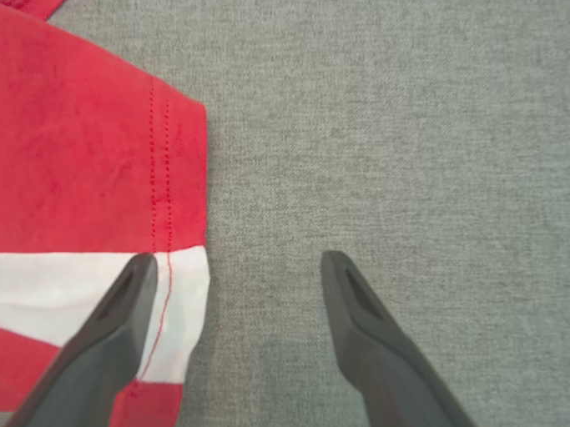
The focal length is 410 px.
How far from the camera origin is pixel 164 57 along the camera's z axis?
0.155m

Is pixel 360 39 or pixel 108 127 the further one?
pixel 360 39

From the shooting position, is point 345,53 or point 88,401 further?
point 345,53

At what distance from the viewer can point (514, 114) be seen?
6.29 inches

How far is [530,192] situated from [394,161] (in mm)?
47

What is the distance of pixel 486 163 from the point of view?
155 mm

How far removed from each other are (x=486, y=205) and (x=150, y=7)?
0.145m

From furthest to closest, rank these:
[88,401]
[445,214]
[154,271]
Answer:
[445,214], [154,271], [88,401]

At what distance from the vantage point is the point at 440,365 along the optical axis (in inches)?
5.60

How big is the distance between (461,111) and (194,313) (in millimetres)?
117

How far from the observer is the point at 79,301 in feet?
0.387

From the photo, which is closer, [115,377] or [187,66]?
[115,377]

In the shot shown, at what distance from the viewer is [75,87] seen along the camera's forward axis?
0.404 feet

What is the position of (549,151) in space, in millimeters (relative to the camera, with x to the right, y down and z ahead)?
(92, -22, 158)

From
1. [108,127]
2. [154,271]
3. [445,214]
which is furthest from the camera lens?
[445,214]

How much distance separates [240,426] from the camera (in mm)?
135

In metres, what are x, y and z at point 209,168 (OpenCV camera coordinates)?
(-0.027, -0.016, 0.146)

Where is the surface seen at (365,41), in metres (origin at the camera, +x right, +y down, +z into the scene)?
(0.030, -0.064, 0.162)

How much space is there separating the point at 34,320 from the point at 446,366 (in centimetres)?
13.3

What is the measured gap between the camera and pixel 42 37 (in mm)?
120

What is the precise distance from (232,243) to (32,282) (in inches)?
2.60

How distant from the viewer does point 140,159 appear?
129 mm

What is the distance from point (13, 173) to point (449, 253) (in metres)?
0.143
